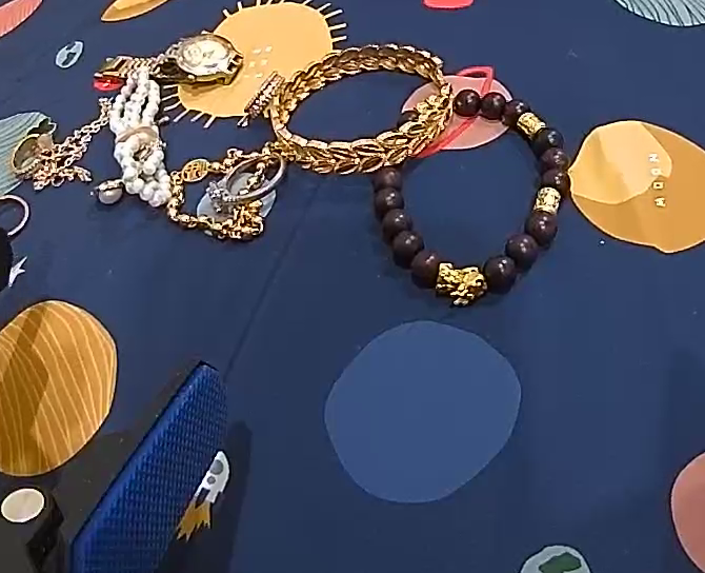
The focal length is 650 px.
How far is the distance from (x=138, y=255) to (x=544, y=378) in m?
0.117

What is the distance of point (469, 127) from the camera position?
186 mm

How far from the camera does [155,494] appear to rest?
96 mm

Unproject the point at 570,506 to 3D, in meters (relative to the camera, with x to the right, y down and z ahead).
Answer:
(0.041, 0.045, 0.119)

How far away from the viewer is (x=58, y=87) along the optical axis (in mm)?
248

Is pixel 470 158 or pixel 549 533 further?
pixel 470 158

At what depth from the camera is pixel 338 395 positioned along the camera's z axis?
0.145 meters

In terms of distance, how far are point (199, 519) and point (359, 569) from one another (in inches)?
1.44

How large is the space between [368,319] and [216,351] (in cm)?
3.9

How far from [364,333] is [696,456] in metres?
0.079

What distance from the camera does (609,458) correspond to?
0.122 m

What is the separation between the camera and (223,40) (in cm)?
23.0

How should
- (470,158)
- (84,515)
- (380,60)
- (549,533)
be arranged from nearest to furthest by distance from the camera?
(84,515), (549,533), (470,158), (380,60)

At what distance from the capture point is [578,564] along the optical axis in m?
0.112

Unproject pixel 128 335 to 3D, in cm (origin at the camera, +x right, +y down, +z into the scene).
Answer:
(-6.0, 1.4, 16.7)

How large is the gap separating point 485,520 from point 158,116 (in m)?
0.174

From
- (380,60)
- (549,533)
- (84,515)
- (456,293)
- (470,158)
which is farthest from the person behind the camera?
(380,60)

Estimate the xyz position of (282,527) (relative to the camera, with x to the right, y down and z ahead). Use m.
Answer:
(-0.016, 0.050, 0.130)

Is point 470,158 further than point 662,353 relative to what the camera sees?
Yes

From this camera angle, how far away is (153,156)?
0.636 feet

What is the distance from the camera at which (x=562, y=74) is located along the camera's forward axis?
0.191 meters

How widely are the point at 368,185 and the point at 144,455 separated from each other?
0.109 metres

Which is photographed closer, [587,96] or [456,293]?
[456,293]
